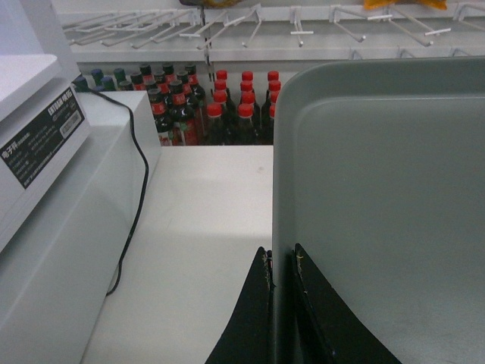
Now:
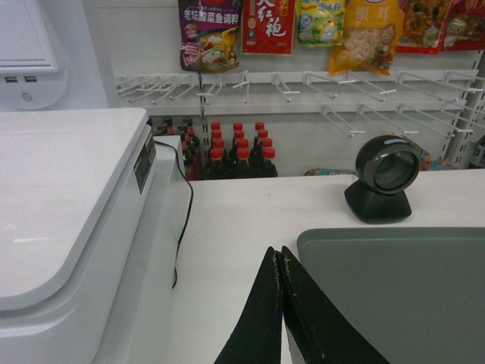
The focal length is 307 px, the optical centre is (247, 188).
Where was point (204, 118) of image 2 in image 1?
[211, 65]
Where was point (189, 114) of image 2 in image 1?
[191, 60]
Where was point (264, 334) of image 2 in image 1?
on the gripper
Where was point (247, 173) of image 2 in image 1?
[250, 134]
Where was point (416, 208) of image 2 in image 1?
hidden
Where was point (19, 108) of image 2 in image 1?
out of view
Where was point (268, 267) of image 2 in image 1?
on the gripper
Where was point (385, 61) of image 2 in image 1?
out of view
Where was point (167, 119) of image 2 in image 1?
[166, 66]
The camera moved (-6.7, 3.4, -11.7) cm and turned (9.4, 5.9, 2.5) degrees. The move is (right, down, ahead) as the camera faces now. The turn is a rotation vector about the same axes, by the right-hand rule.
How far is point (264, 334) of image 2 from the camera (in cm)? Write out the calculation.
In image 1: it moves with the camera, so can't triangulate
Depth ≈ 6.5 cm
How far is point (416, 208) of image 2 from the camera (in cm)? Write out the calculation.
In image 1: hidden, so can't triangulate
Depth ≈ 53.0 cm
